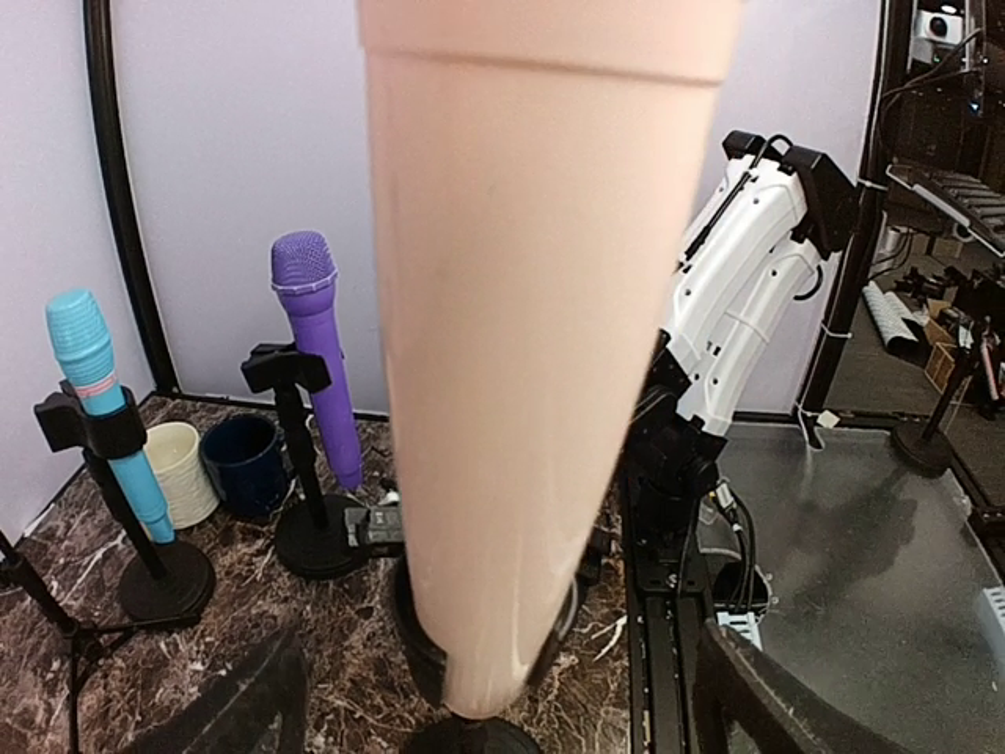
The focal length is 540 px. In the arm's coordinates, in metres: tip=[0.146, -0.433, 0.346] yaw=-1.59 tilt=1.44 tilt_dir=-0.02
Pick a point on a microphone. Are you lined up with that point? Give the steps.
Microphone: pixel (305, 274)
Spot straight below the gripper: below the image
Gap right in the image ≈ -0.131 m
Gap up in the image ≈ 0.290 m
Image right, in the arm's axes = (cos(yaw), sin(yaw)) = (cos(-1.59), sin(-1.59)) = (-0.019, -1.000)
Image up, in the arm's axes = (-sin(yaw), cos(yaw)) = (1.000, -0.019)
Move = gap right · image right + gap up · image up = -0.131 · (-0.019, -1.000) + 0.290 · (1.000, -0.019) = (0.292, 0.125) m
Goal = tip + move = (0.146, -0.433) + (0.292, 0.125) = (0.438, -0.308) m
Distance to move = √(0.292² + 0.125²) = 0.318 m
Lined up (within 0.02 m)? 0.318 ≥ 0.02, so no
